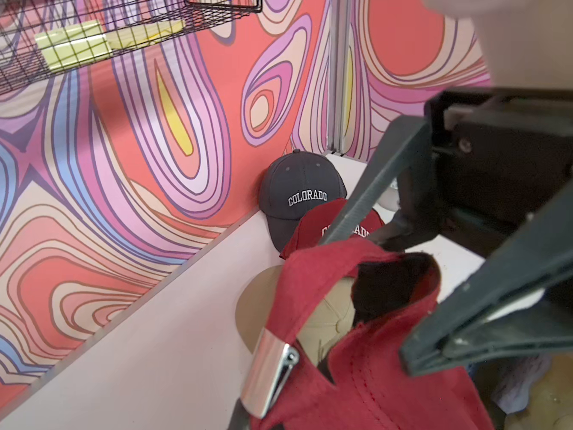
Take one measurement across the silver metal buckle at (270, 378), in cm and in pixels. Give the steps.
True size ≈ 1.1 cm
Endpoints: (250, 367), (282, 385)
Size in pixels = √((282 − 250)² + (385 − 367)²) = 37 px
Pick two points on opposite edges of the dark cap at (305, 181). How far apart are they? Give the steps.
True size ≈ 16.9 cm
Endpoints: (266, 215), (330, 161)
Size in pixels = √((330 − 266)² + (215 − 161)²) = 84 px
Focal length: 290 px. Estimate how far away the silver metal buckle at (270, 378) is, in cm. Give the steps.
Distance from the camera = focal length × true size / size in pixels = 290 × 1.1 / 37 = 8.6 cm
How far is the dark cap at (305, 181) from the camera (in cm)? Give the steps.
Distance from the camera = focal length × true size / size in pixels = 290 × 16.9 / 84 = 58.3 cm
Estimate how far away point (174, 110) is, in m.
0.49
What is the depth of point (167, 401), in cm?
41.3
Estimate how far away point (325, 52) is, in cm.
70.4
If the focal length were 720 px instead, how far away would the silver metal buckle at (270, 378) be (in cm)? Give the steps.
Distance from the camera = focal length × true size / size in pixels = 720 × 1.1 / 37 = 21.4 cm
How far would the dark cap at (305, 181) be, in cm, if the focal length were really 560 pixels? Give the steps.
Distance from the camera = focal length × true size / size in pixels = 560 × 16.9 / 84 = 112.7 cm
